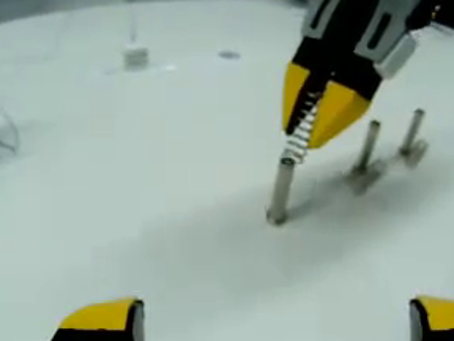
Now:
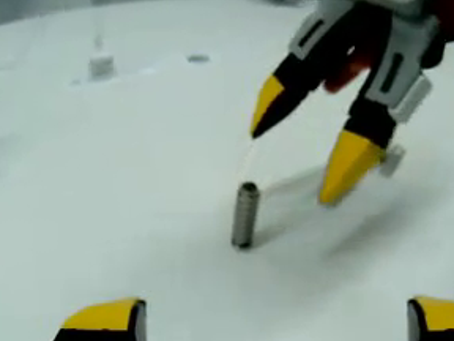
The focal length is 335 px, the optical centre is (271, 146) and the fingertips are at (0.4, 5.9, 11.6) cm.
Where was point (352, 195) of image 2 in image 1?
[377, 185]
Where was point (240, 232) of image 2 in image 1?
[275, 207]
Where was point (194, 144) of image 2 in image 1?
[225, 132]
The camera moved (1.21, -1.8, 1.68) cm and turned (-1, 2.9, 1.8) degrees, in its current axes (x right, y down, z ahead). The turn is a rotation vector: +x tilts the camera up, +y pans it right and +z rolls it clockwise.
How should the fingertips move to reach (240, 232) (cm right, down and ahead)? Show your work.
In image 1: (275, 207)
Lens distortion: small
With the camera's turn undone = (275, 207) rotated by (1, -2.9, -1.8) degrees = (260, 201)
Parallax in y = 201 - 232 = -31 px
Pixels from centre = 201 - 146 = 55 px
Depth = (focal length * move down - pixels from centre * move ahead) / parallax = (335 * (-1.8) - 55 * 1.68) / (-31) = (-603 - 92.4) / (-31) = -695.4 / (-31) = 22.4 cm
Right of the camera: about -2.2 cm
Down from the camera: about 5.9 cm
Offset = (right, down, depth) - fingertips = (-2.2, 5.9, 22.4) - (0.4, 5.9, 11.6) = (-2.6, 0.0, 10.8) cm
Between the fingers? no
